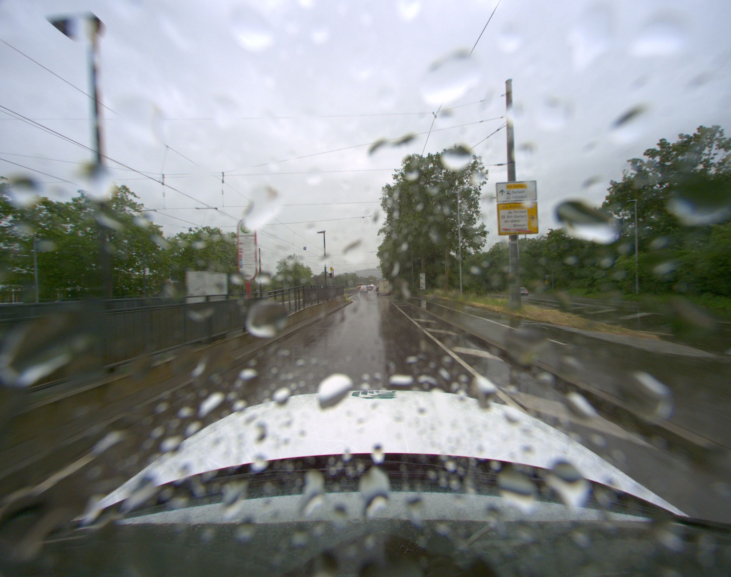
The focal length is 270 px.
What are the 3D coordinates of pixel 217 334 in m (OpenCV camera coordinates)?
(-3.23, 0.99, 5.79)

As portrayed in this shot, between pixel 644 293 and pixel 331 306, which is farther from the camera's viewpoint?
pixel 644 293

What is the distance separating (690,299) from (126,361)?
27355mm

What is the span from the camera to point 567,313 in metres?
12.7

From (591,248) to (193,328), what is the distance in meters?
54.6

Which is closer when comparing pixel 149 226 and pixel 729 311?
pixel 729 311

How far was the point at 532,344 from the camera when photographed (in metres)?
6.35

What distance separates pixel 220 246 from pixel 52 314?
135 feet

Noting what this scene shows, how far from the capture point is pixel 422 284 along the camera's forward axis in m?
39.1

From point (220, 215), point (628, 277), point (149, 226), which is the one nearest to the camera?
point (220, 215)

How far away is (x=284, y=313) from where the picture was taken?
388 inches

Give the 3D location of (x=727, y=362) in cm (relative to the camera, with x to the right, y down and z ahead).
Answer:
(688, 144, 527)

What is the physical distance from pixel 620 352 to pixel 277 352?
755 centimetres

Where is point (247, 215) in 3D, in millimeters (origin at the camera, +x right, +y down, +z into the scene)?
(-3527, -2012, 7845)

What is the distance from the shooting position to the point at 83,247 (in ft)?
85.6

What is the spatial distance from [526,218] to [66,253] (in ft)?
128

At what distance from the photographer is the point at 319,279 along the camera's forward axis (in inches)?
1165

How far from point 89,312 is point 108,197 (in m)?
15.6

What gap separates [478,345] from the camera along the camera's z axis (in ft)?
23.1

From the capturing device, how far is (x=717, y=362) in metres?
5.20

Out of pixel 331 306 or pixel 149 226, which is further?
pixel 149 226

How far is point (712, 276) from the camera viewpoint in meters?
16.1

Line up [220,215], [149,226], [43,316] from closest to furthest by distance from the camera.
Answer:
1. [220,215]
2. [43,316]
3. [149,226]
